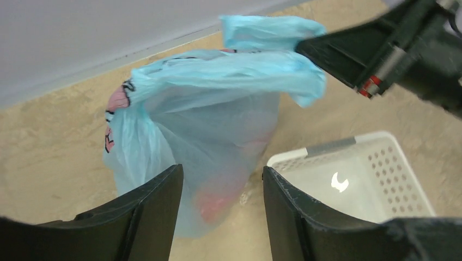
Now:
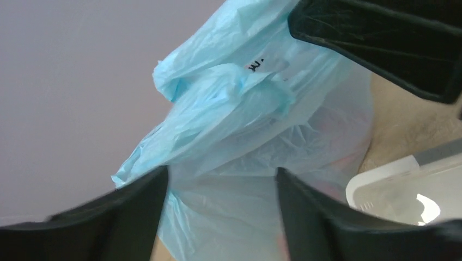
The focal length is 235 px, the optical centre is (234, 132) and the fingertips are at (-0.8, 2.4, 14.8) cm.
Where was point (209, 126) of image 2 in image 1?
[273, 75]
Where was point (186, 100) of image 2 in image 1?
[259, 55]
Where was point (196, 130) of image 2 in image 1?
[258, 74]
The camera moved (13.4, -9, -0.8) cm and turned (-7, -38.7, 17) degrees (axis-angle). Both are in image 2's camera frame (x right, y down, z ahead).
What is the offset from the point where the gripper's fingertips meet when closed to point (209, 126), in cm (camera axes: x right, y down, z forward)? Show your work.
Match in image 1: (273, 75)
Lens distortion: small
Without the rotation = (273, 75) rotated by (7, 38.7, -17) degrees = (461, -36)
Shift in x = 461 − 209 = 252 px
Pixels from centre = 461 − 234 = 227 px
Depth = (focal length × move right − pixels from centre × move ahead) ÷ shift = (235 × 13.4 − 227 × (-0.8)) ÷ 252 = (3149 − (-181.6)) ÷ 252 = 3330.6 ÷ 252 = 13.2 cm
Right of the camera = (x − centre x) × depth ÷ focal length = (209 − 234) × 13.2 ÷ 235 = -1.4 cm
Down from the camera = (y − centre y) × depth ÷ focal length = (126 − 132) × 13.2 ÷ 235 = -0.3 cm
Offset = (right, down, depth) − fingertips = (-1.4, -0.3, 13.2) − (-0.8, 2.4, 14.8) = (-0.6, -2.7, -1.6) cm
Would closing now pinch that exact spot? no
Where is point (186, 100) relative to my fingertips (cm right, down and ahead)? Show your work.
Match in image 1: (259, 55)
Lens distortion: small
Without the rotation = (259, 55) rotated by (7, 38.7, -17) degrees = (426, -49)
Shift in x = 426 − 186 = 240 px
Pixels from centre = 426 − 234 = 192 px
Depth = (focal length × move right − pixels from centre × move ahead) ÷ shift = (235 × 13.4 − 192 × (-0.8)) ÷ 240 = (3149 − (-153.6)) ÷ 240 = 3302.6 ÷ 240 = 13.8 cm
Right of the camera = (x − centre x) × depth ÷ focal length = (186 − 234) × 13.8 ÷ 235 = -2.8 cm
Down from the camera = (y − centre y) × depth ÷ focal length = (100 − 132) × 13.8 ÷ 235 = -1.9 cm
Offset = (right, down, depth) − fingertips = (-2.8, -1.9, 13.8) − (-0.8, 2.4, 14.8) = (-2.0, -4.3, -1.0) cm
Would closing now pinch that exact spot? no
